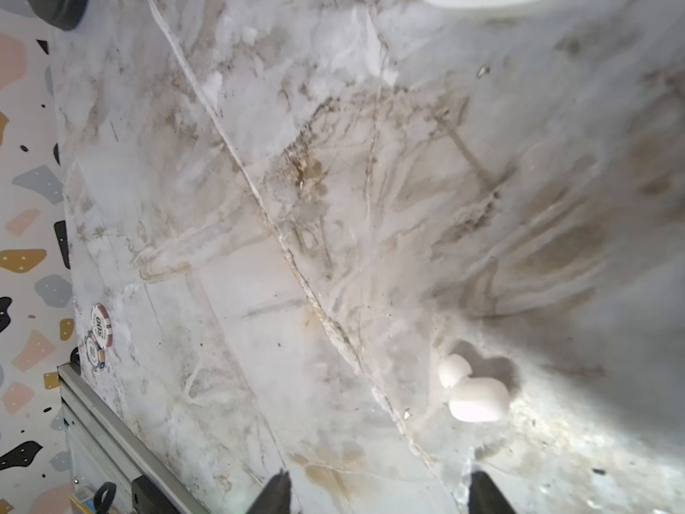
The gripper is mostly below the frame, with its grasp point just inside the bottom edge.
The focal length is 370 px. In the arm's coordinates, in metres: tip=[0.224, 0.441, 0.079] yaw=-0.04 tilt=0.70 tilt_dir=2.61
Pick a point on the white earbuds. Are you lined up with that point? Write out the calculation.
White earbuds: at (479, 400)
Going straight down, the gripper lands at: (467, 411)
Gap right in the image ≈ 0.004 m
Gap up in the image ≈ 0.005 m
Image right, in the arm's axes = (cos(yaw), sin(yaw)) = (cos(-0.04), sin(-0.04)) = (0.999, -0.040)
Image up, in the arm's axes = (-sin(yaw), cos(yaw)) = (0.040, 0.999)
Move = gap right × image right + gap up × image up = 0.004 × (0.999, -0.040) + 0.005 × (0.040, 0.999) = (0.004, 0.005) m
Goal = tip + move = (0.224, 0.441) + (0.004, 0.005) = (0.228, 0.446) m
Length of the move = √(0.004² + 0.005²) = 0.006 m
Lined up (within 0.02 m)? 0.006 < 0.02, so yes
